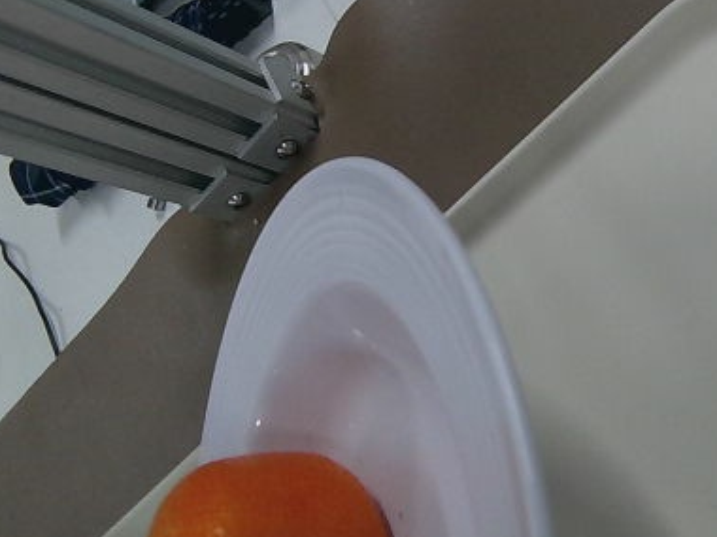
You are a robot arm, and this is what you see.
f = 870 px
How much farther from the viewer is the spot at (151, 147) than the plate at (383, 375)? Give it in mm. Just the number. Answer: 116
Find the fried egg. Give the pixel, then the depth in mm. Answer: no fried egg in view
